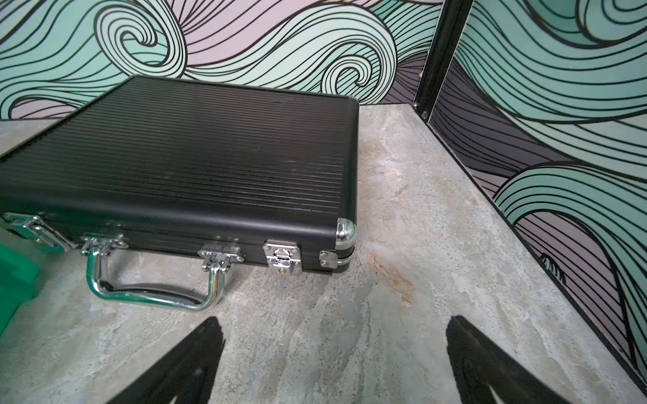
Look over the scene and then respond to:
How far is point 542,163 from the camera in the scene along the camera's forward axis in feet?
0.90

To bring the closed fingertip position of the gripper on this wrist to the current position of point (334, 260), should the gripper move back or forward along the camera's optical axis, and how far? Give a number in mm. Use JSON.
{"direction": "forward", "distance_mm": 76}

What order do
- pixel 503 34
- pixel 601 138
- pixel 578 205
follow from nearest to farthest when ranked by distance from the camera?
pixel 601 138 < pixel 578 205 < pixel 503 34

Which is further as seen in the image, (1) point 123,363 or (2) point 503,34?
(2) point 503,34

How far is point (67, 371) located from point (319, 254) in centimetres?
18.1

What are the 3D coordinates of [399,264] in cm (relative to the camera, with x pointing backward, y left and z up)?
(-21.4, -6.2, -5.7)

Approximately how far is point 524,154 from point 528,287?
17.2 cm

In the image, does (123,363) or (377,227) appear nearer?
(123,363)

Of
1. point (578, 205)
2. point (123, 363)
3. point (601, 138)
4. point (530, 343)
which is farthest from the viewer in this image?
point (578, 205)

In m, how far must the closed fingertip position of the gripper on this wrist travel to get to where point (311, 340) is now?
0.09

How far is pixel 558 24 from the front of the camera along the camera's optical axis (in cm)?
24.6

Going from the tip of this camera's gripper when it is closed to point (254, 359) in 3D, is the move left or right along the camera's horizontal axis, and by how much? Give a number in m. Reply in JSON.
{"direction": "left", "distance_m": 0.055}

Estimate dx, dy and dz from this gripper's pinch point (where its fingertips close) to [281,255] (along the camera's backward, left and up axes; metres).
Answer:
(-0.074, 0.037, 0.011)

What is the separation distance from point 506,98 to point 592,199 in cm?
15.4

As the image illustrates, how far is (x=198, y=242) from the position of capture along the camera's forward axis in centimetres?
17.5

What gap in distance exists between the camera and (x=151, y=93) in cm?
26.5

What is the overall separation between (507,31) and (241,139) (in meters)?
0.36

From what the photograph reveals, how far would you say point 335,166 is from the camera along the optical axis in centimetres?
19.8

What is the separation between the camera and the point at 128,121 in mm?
225

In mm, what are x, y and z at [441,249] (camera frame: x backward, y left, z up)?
(-227, -108, -47)

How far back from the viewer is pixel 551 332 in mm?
182

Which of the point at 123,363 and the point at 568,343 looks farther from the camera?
the point at 568,343

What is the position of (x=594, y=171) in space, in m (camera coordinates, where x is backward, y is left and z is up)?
(-0.229, -0.264, 0.026)

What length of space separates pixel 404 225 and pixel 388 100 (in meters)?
0.31

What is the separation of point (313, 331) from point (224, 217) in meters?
0.10

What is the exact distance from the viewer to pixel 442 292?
0.20m

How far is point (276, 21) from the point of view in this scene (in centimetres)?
35.1
